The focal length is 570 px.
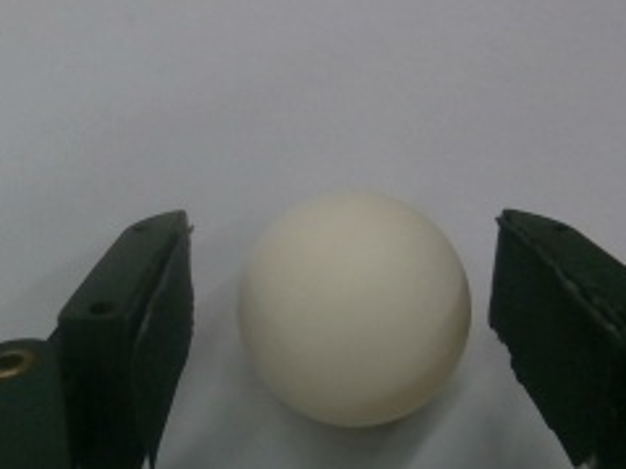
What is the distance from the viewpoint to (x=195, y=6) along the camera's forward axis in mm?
172

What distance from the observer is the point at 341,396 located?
89 millimetres

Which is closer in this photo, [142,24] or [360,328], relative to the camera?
[360,328]

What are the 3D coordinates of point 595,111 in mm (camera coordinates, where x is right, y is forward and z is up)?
(82, 167, 36)

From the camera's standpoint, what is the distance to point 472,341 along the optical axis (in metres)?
0.121

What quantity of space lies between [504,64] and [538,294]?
0.113m

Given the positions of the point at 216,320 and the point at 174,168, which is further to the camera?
the point at 174,168

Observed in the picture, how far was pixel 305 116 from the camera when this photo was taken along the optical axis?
15.1cm

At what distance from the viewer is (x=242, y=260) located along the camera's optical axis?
124 millimetres

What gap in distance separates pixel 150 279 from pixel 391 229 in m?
0.036

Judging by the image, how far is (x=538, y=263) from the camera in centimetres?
8.3

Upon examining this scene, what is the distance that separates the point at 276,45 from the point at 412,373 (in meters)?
0.113

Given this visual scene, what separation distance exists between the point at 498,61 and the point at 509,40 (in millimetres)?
12

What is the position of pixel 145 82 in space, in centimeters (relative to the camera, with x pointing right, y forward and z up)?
(-4.6, 15.1, 4.1)

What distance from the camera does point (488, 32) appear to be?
0.600 ft

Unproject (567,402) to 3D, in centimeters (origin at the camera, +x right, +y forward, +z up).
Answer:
(3.4, 7.7, -2.2)

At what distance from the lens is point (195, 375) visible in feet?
0.357

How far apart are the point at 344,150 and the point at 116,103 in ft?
0.199

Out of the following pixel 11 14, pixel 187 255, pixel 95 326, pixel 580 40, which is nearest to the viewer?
pixel 95 326

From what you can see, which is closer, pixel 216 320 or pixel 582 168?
pixel 216 320

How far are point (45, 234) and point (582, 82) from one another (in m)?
0.157

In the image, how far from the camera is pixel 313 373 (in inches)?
3.45

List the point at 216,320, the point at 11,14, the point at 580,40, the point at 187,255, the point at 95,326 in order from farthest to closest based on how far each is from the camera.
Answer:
the point at 580,40
the point at 11,14
the point at 216,320
the point at 187,255
the point at 95,326
